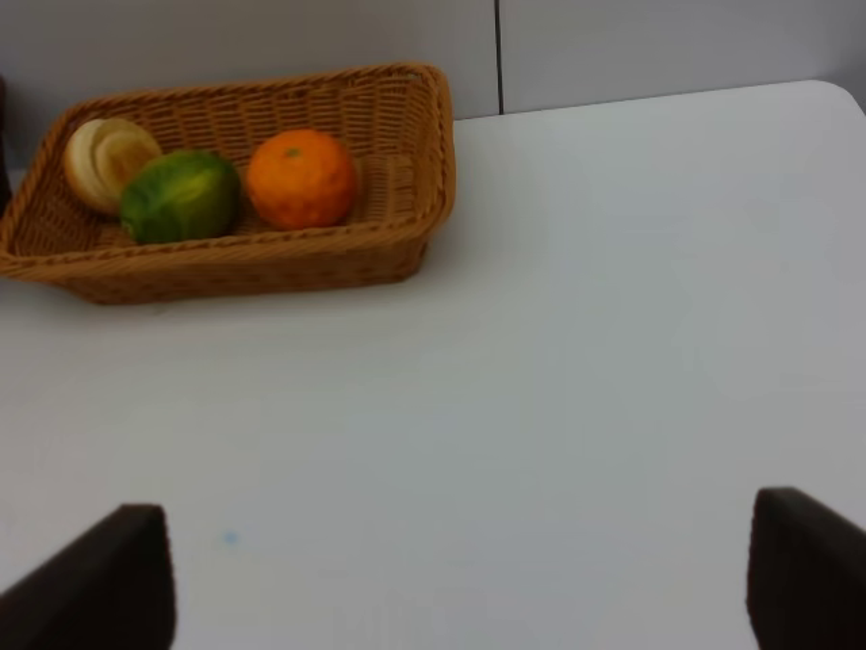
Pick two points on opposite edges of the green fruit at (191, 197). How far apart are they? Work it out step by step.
Actual size ≈ 7.4 cm
Edge pixels: (122, 197), (240, 197)
Apparent size = 240 - 122 = 118 px
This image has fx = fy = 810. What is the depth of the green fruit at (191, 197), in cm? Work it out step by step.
Distance = focal length × actual size / apparent size = 810 × 7.4 / 118 = 50.8 cm
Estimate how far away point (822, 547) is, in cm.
9.8
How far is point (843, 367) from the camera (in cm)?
45.3
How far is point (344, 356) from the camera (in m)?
0.500
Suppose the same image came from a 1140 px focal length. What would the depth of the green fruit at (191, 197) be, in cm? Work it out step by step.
Distance = focal length × actual size / apparent size = 1140 × 7.4 / 118 = 71.5 cm
